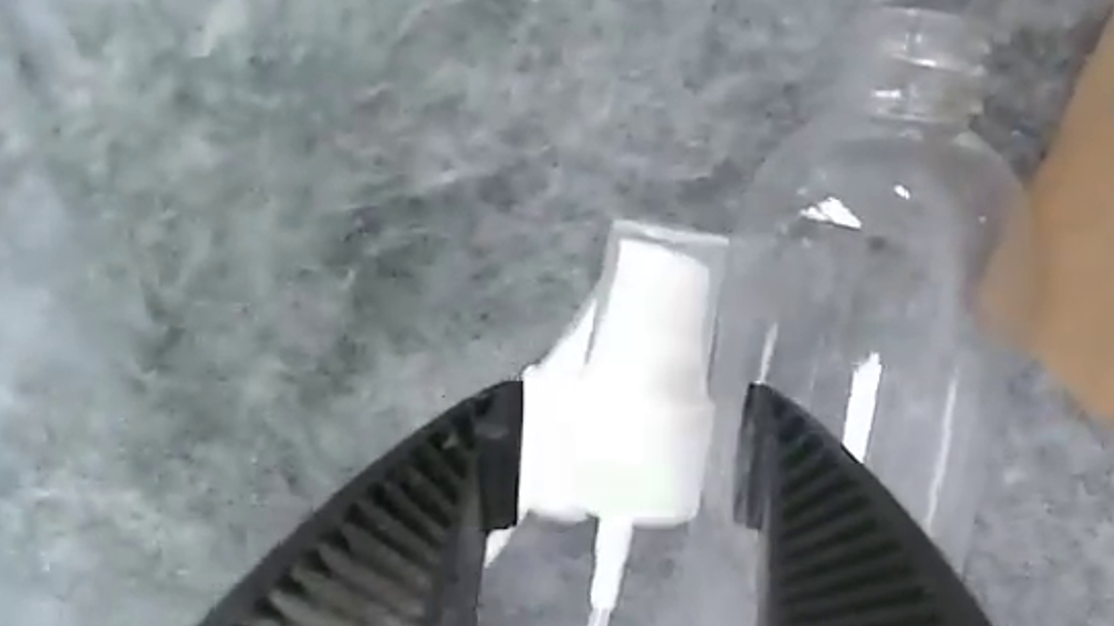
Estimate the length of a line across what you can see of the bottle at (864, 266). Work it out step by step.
Actual size ~ 4.8 cm
Edges: (736, 232), (1028, 310)
Size in the image = sqrt((1028 - 736)**2 + (310 - 232)**2) = 302 px
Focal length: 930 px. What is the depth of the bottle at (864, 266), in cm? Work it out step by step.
Distance from the camera = focal length * actual size / size in the image = 930 * 4.8 / 302 = 14.8 cm
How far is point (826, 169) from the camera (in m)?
0.151
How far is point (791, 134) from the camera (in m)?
0.150
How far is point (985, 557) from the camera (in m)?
0.167
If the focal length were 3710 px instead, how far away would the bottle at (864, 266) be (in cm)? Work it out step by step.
Distance from the camera = focal length * actual size / size in the image = 3710 * 4.8 / 302 = 59.0 cm
